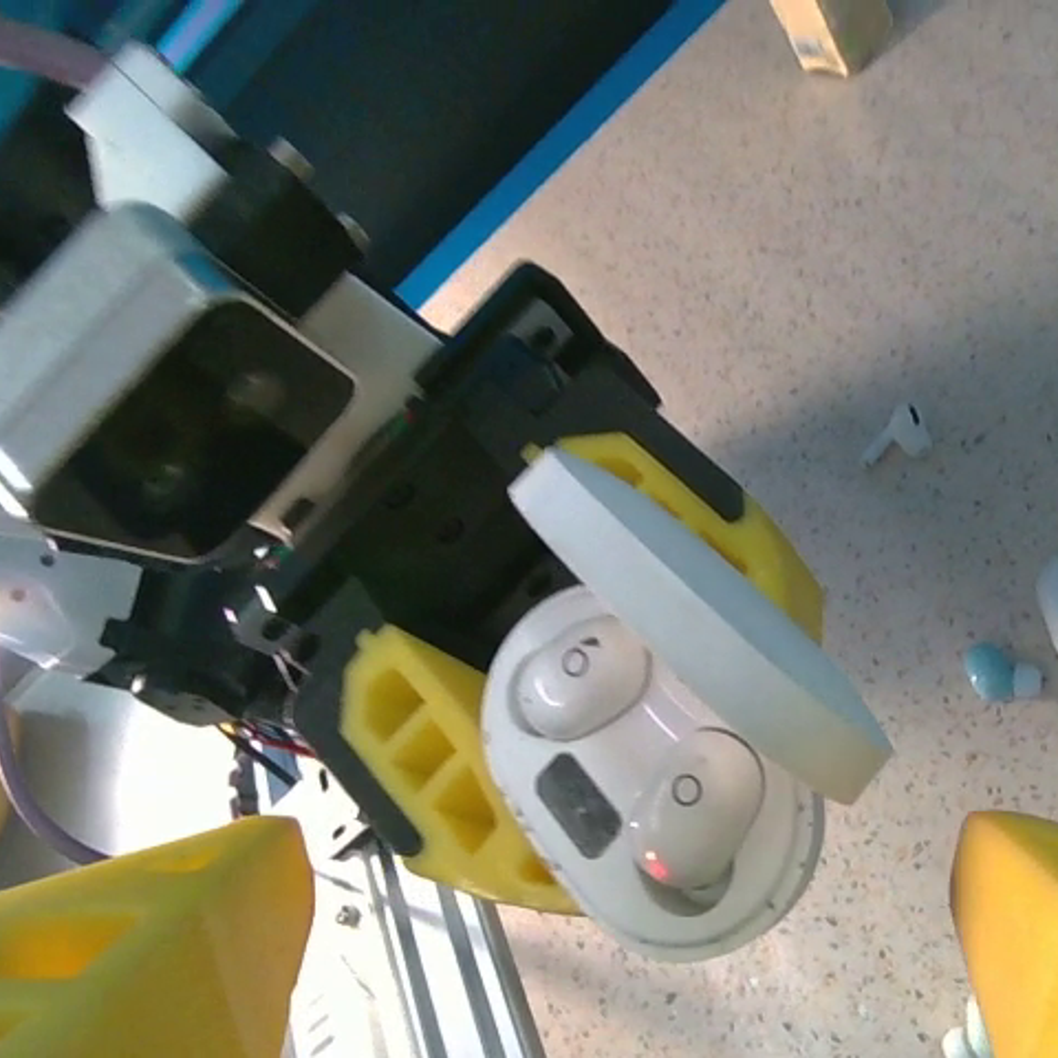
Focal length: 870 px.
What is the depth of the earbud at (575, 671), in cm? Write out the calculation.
Real span ≈ 1.5 cm
Opposite edges: (553, 640), (609, 719)
Apparent span = √((609 - 553)² + (719 - 640)²) = 97 px
Depth = focal length × real span / apparent span = 870 × 1.5 / 97 = 13.5 cm
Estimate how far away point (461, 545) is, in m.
0.176
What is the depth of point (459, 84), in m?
0.622
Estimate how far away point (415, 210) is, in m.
0.671
